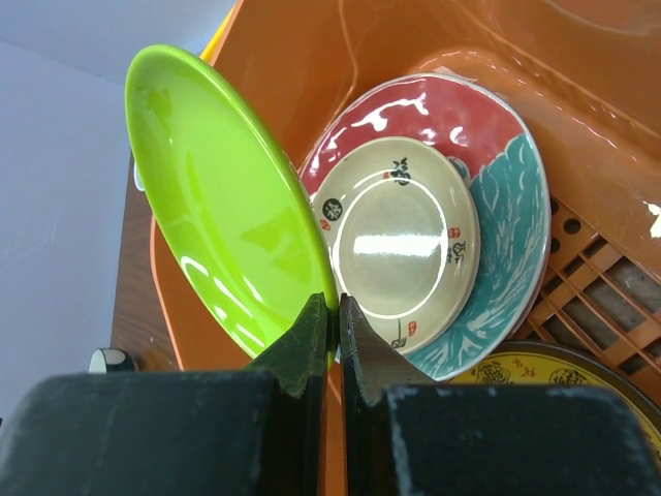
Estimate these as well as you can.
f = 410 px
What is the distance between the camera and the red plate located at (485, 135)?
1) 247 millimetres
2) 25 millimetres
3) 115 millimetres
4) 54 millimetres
1

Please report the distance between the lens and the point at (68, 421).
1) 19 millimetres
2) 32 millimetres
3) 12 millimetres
2

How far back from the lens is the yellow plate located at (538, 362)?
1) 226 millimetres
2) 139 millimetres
1

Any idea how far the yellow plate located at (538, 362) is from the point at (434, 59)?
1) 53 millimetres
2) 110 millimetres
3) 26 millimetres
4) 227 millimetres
4

